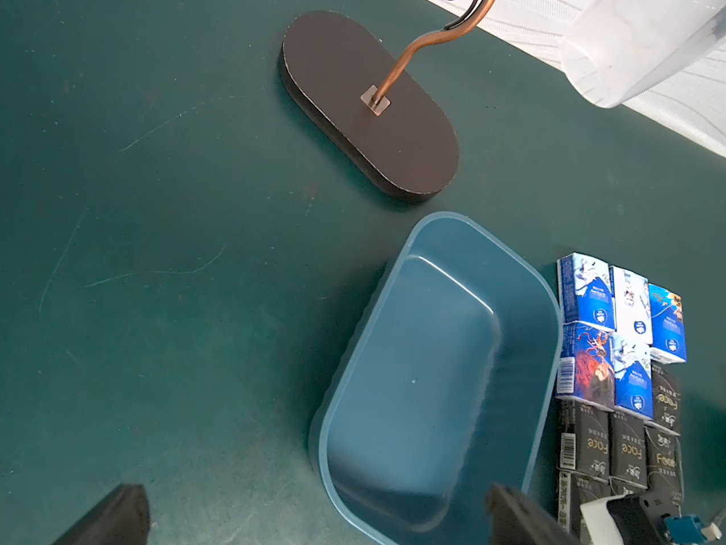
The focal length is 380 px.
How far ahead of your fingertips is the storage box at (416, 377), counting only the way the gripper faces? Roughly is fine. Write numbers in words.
eight inches
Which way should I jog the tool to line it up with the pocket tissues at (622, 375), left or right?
right
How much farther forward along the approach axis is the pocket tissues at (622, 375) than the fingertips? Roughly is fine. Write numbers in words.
ten inches
